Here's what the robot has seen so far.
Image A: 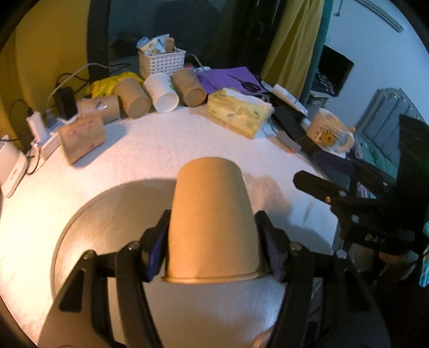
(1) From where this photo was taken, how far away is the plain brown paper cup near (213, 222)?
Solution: 8.4 cm.
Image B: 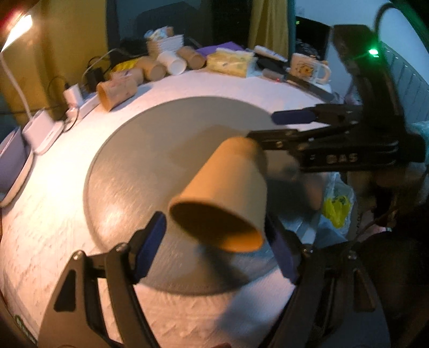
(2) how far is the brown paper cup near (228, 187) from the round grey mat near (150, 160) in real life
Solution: 13.6 cm.
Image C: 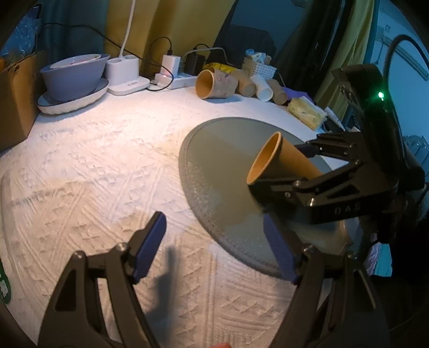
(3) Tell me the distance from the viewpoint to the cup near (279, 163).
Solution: 15.0 cm.
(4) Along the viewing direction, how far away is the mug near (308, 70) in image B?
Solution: 36.0 cm.
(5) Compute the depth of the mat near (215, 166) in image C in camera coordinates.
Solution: 20.6 cm.
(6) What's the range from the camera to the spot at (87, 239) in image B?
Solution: 12.9 cm.
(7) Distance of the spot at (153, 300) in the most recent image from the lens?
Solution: 8.9 cm.
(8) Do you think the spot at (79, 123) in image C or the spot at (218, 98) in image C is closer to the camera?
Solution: The spot at (79, 123) in image C.
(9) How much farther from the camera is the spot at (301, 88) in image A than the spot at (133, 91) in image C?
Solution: 53.3 cm.
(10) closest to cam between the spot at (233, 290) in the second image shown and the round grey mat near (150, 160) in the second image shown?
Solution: The spot at (233, 290) in the second image shown.
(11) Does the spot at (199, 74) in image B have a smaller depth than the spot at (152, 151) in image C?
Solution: No.
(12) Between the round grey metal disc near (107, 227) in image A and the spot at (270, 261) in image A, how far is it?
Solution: 18.9 cm.
